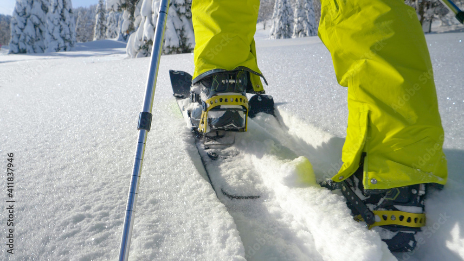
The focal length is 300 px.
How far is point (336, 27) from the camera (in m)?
0.582
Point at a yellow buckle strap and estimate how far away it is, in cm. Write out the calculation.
Pixel: (396, 219)
Opposite edges: (354, 217), (425, 219)
Size in the image = √((425 - 354)² + (219 - 217)²) = 71 px
Actual size ≈ 12.3 cm
Distance from the camera = focal length × actual size / size in the image = 300 × 12.3 / 71 = 52.0 cm
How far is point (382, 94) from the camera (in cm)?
53.2
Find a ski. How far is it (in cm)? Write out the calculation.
Pixel: (217, 139)
Opposite edges: (187, 73), (242, 199)
Size in the image = √((242 - 187)² + (199 - 73)²) = 137 px
Actual size ≈ 38.9 cm
Distance from the camera = focal length × actual size / size in the image = 300 × 38.9 / 137 = 85.2 cm
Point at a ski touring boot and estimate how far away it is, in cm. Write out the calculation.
Pixel: (386, 210)
Opposite edges: (329, 181), (419, 230)
Size in the image = √((419 - 329)² + (230 - 181)²) = 102 px
Actual size ≈ 18.1 cm
Distance from the camera = focal length × actual size / size in the image = 300 × 18.1 / 102 = 53.2 cm
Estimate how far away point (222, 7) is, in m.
0.757
